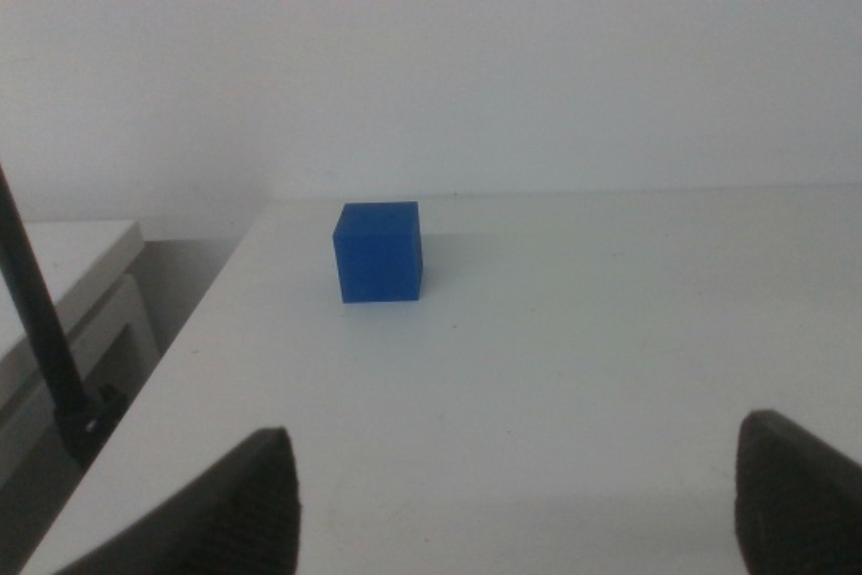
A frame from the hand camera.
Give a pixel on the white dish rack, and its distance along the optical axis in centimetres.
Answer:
I'd need a view that shows the white dish rack, and this one doesn't.
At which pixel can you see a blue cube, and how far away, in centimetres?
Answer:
column 379, row 251, 47 cm
